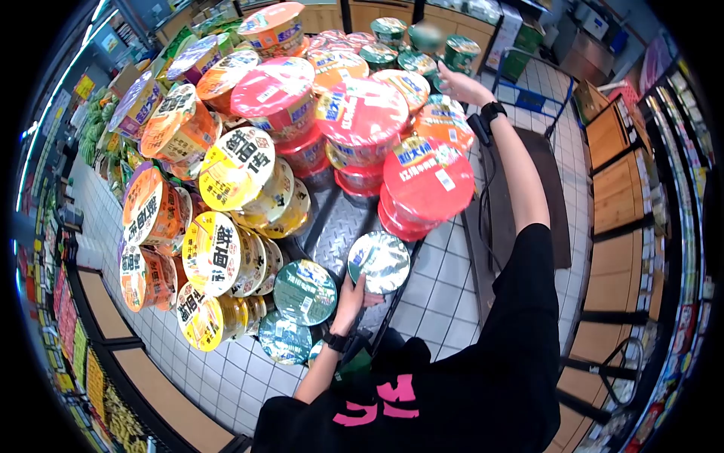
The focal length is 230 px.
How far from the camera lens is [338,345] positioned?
42.7cm

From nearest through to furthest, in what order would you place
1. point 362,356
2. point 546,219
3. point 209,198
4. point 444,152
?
1. point 546,219
2. point 209,198
3. point 444,152
4. point 362,356

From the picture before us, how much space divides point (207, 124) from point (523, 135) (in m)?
2.182

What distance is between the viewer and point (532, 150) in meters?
1.511

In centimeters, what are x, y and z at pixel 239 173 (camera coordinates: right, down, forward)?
(-19.8, -7.7, 31.5)

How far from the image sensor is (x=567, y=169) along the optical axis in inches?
64.17

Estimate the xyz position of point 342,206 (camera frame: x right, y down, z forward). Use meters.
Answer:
(-0.067, -0.045, 0.633)

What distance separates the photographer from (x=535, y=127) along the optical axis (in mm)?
1708

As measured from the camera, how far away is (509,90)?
5.859ft

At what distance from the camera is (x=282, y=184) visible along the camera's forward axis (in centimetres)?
40.5

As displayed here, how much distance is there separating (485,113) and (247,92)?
41.8 centimetres

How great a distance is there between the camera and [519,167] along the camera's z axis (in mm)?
298

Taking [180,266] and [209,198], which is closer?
[209,198]

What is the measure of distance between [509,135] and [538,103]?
1.561 m

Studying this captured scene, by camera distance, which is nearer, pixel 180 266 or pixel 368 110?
pixel 368 110

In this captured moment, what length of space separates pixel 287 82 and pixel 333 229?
39.5 centimetres

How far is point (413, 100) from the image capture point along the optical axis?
465 millimetres

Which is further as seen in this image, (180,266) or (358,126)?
(180,266)

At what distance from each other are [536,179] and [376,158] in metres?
0.271

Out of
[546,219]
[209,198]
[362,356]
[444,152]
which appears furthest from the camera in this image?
[362,356]

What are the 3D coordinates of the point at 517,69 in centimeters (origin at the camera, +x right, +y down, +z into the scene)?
(150.6, -153.8, 157.3)

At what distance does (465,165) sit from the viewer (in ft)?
1.164

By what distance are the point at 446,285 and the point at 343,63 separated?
1428 mm
